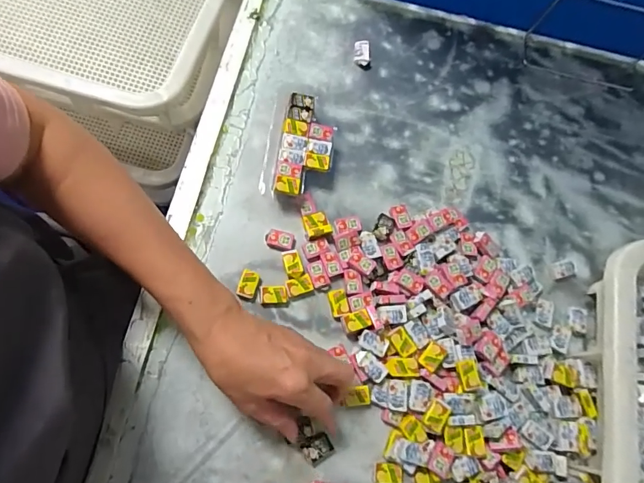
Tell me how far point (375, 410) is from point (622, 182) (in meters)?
0.405

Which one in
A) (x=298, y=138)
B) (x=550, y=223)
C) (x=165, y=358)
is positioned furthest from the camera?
(x=550, y=223)

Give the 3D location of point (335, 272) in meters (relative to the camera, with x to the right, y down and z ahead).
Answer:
(0.013, 0.032, 0.448)

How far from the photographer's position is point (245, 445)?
392 millimetres

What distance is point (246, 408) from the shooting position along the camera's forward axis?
34.8cm

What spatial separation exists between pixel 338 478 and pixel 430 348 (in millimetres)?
145

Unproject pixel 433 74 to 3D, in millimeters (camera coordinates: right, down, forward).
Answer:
(135, -207, 555)

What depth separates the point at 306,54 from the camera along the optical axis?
537 millimetres

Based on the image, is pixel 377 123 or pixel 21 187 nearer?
pixel 21 187

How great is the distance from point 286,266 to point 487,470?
0.856 ft

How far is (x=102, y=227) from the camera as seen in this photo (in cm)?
31.5

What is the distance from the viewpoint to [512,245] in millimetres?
500

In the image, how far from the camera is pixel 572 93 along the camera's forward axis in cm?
58.3

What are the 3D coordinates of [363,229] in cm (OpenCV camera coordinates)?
(4.3, -1.3, 47.3)

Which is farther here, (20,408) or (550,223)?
(550,223)

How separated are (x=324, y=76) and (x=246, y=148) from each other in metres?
0.136

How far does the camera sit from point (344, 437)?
0.409 meters

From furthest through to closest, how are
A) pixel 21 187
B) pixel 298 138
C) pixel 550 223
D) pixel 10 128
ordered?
pixel 550 223 > pixel 298 138 > pixel 21 187 > pixel 10 128

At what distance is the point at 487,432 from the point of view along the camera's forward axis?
411 millimetres

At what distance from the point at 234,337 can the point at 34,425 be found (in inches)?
5.60

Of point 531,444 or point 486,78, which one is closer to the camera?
point 531,444

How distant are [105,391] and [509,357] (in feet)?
1.253

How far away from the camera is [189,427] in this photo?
1.276ft
